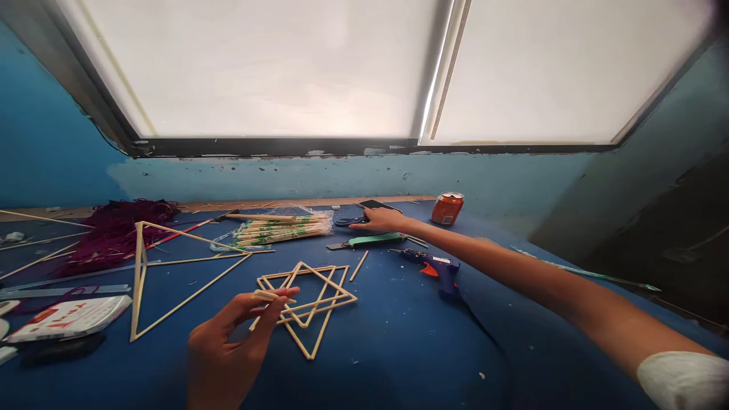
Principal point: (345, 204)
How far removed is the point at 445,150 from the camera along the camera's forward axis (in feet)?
2.38

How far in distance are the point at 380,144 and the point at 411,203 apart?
12.34 inches

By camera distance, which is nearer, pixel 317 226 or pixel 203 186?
pixel 317 226

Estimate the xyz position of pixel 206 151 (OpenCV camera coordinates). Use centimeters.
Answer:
(-48.0, -24.4, 62.2)

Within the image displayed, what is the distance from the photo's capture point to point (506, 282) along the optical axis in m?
0.26

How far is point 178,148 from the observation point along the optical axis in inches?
23.86

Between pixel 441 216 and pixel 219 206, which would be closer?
pixel 441 216

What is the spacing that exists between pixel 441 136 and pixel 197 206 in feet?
3.21

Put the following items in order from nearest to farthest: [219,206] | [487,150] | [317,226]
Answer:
[317,226] < [219,206] < [487,150]

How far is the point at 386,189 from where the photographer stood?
0.80m

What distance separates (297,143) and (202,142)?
0.31m

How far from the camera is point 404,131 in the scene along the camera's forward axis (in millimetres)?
660

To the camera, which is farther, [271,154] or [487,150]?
[487,150]

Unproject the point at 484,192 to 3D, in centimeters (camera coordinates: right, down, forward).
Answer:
(68.3, -8.4, 88.9)

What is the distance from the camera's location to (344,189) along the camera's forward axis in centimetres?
76.2

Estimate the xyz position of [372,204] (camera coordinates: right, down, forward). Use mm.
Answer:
(95, -5, 645)

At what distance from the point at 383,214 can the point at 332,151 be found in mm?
410

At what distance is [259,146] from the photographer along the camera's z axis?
2.082 ft

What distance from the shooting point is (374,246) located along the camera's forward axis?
413 millimetres

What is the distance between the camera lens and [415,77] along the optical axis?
0.58m

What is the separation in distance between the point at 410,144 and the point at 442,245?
563 millimetres

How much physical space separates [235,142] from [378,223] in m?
0.60

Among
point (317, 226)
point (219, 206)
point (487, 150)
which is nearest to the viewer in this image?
point (317, 226)
